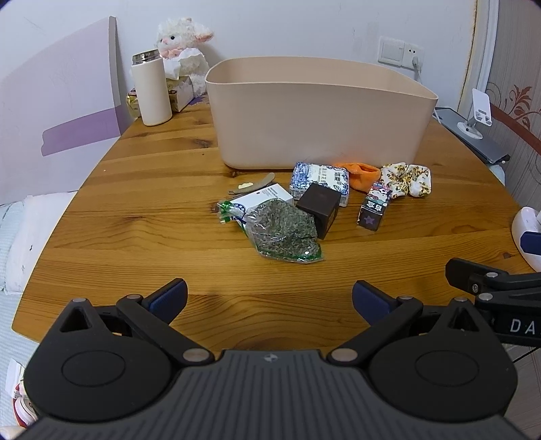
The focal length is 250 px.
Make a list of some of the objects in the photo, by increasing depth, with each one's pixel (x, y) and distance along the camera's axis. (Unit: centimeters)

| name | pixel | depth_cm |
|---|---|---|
| dark brown box | [321, 201] | 22.7 |
| black patterned small box | [372, 209] | 23.1 |
| beige plastic bin | [268, 112] | 24.7 |
| white small box | [250, 200] | 25.3 |
| orange scrunchie | [362, 176] | 26.6 |
| blue and white package | [304, 174] | 27.2 |
| white bottle | [147, 69] | 36.1 |
| white plush toy | [178, 40] | 46.7 |

